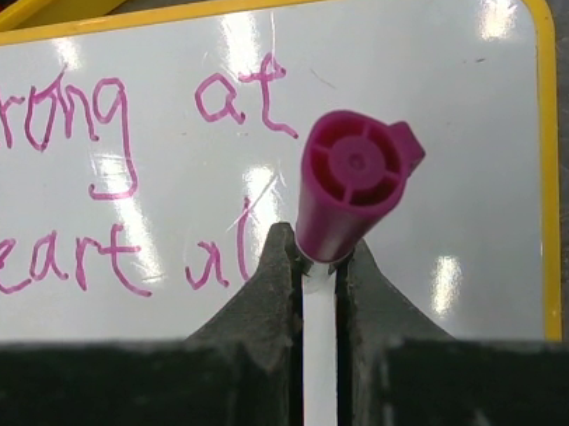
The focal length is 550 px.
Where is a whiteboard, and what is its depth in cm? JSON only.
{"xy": [94, 175], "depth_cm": 23.9}
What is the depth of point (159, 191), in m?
0.231
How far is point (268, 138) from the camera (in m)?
0.212
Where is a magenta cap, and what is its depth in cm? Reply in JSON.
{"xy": [358, 161], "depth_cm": 6.9}
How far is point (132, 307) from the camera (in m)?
0.245
